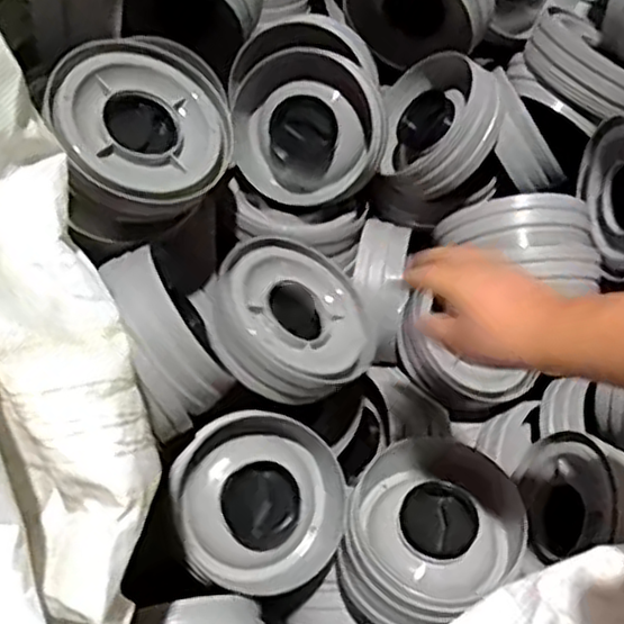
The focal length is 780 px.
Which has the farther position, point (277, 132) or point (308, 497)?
point (277, 132)

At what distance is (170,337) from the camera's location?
63.6cm

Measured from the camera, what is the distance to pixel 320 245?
0.818 meters

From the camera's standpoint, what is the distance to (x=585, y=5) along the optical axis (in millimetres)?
910

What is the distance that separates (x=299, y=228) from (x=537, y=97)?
0.933ft

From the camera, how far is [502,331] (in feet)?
1.670

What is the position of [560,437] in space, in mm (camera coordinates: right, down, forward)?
(235, 119, 733)

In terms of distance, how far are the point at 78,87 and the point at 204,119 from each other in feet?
0.363

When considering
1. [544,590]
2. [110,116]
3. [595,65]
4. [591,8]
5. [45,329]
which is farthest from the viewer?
[591,8]

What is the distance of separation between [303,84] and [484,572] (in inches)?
19.70

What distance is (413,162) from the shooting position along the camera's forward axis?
0.861m

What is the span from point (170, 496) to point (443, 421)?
308 millimetres

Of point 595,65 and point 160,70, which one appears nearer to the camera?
point 160,70

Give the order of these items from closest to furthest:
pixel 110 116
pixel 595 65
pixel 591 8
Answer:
pixel 110 116, pixel 595 65, pixel 591 8

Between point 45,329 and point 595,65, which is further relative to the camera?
point 595,65

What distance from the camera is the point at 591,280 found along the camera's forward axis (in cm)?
74.7

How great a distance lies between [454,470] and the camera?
2.418 ft

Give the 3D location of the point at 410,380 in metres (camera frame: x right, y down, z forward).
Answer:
(0.107, 0.074, 0.839)

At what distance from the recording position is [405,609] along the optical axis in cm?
67.1

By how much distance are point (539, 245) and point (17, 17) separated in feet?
1.971

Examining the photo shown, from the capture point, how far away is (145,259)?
66.3 cm

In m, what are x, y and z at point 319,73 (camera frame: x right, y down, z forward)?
(0.008, -0.242, 0.786)

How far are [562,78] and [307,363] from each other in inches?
15.54
